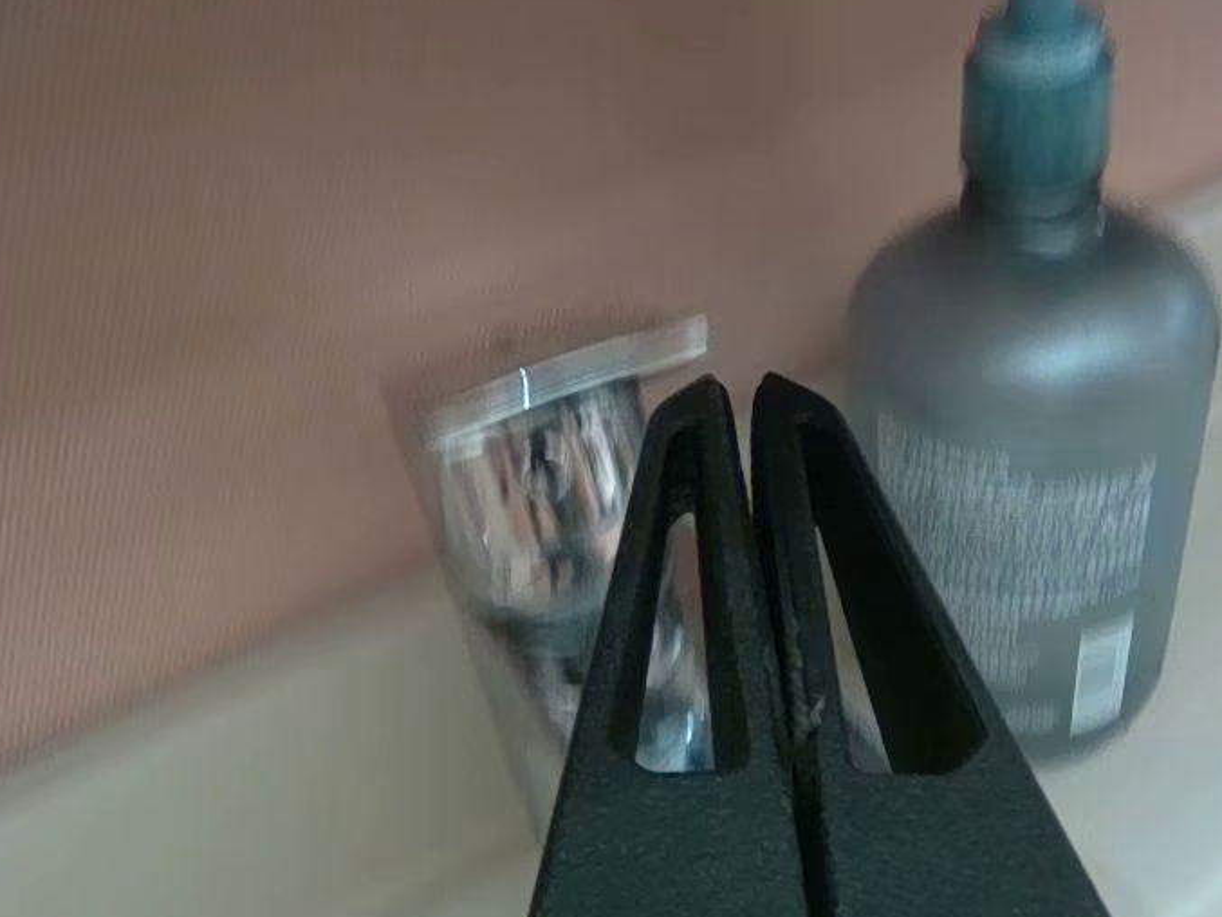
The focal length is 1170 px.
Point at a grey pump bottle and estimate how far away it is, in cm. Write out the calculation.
Position in the image: (1033, 324)
Opposite edges: (861, 280), (1206, 280)
Apparent size = 1206 − 861 = 345 px
Physical size ≈ 6.8 cm
Depth = focal length × physical size ÷ apparent size = 1170 × 6.8 ÷ 345 = 23.1 cm
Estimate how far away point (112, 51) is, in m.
0.20
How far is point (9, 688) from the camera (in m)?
0.26
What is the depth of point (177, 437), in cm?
24.5
